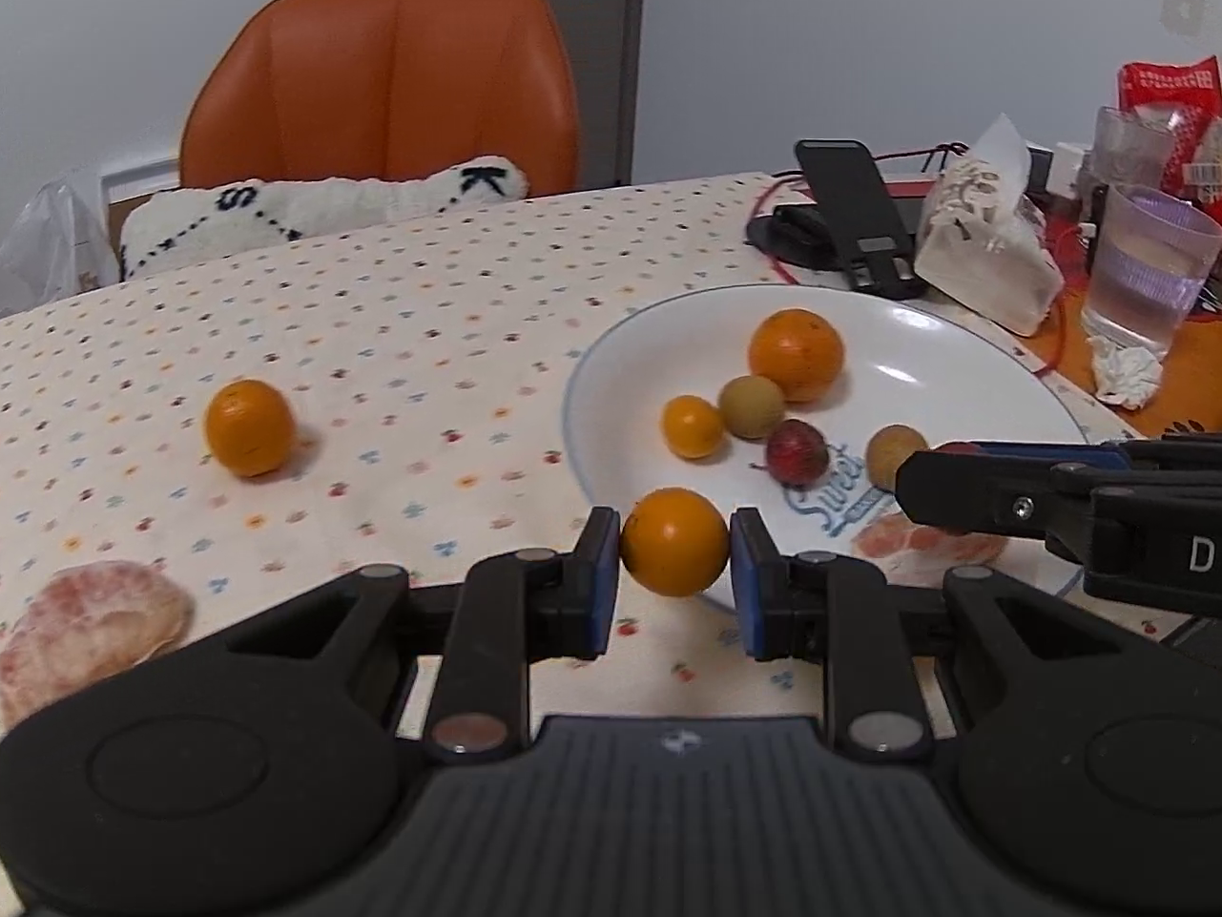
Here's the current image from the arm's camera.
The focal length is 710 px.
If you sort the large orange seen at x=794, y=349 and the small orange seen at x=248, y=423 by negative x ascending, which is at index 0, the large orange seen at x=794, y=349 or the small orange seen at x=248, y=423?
The large orange
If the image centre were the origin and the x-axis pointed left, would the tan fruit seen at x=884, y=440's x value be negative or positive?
Negative
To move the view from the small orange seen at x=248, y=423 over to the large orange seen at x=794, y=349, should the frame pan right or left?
Right
